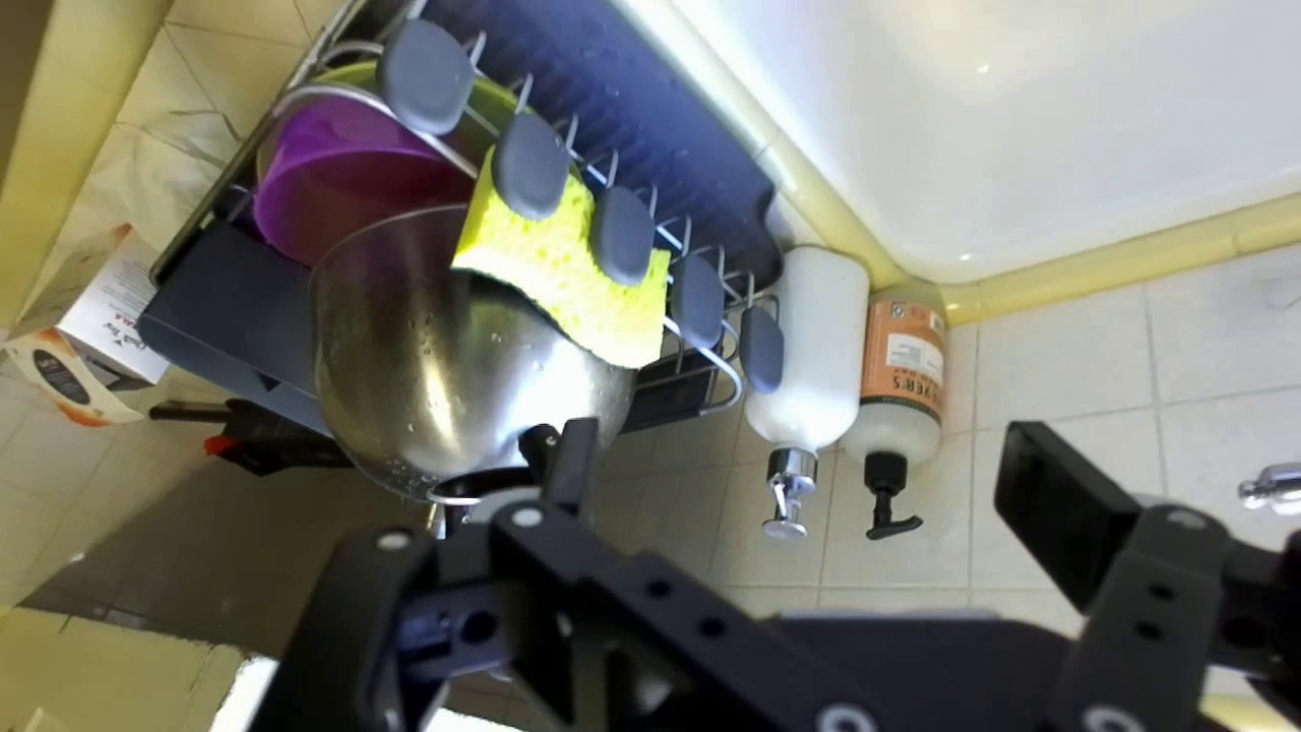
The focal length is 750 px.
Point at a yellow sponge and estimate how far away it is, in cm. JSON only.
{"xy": [570, 270], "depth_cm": 36.2}
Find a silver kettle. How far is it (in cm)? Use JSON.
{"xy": [448, 345], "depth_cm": 37.5}
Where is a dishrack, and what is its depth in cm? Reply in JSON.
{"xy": [427, 75], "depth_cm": 35.4}
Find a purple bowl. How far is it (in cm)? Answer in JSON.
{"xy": [346, 172], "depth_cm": 40.0}
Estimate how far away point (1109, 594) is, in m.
0.09
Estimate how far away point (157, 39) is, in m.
0.51
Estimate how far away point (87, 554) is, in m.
1.09
